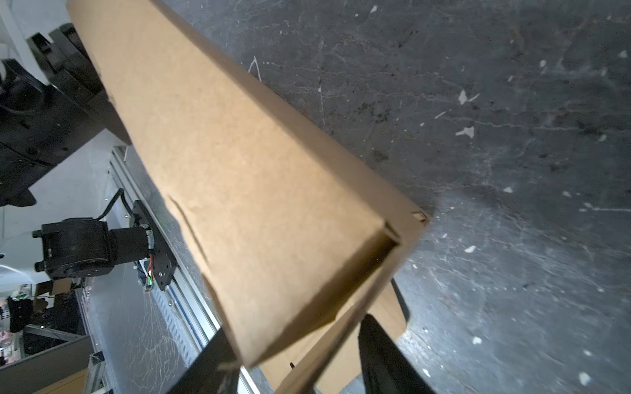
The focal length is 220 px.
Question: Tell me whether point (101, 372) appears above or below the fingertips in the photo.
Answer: below

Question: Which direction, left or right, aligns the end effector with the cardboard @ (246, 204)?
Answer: left

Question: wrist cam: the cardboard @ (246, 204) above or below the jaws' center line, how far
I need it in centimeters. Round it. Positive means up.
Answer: 6

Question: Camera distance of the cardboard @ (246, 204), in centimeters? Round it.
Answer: 6

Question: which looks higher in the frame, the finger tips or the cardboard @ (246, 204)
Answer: the cardboard @ (246, 204)

